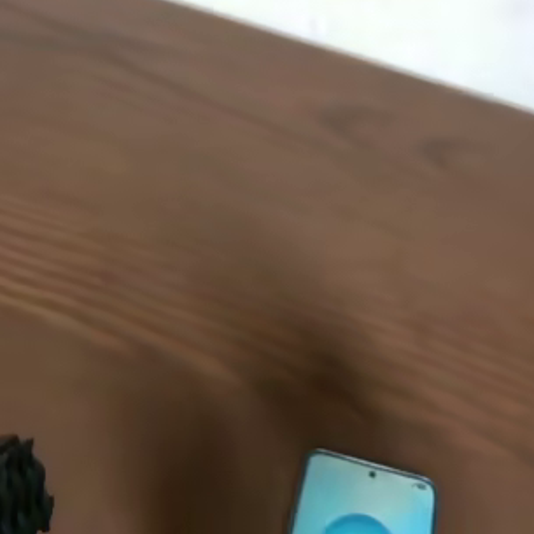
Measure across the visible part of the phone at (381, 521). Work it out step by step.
Real size ≈ 6.8 cm
Endpoints: (294, 515), (433, 526)
Size in the image = √((433 − 294)² + (526 − 515)²) = 139 px
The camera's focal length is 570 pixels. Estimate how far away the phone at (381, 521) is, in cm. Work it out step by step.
Distance = focal length × real size / size in the image = 570 × 6.8 / 139 = 27.9 cm
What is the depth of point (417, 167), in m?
0.449
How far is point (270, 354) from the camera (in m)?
0.322
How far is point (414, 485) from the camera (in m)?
0.284
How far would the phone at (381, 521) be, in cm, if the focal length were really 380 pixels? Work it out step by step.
Distance = focal length × real size / size in the image = 380 × 6.8 / 139 = 18.6 cm
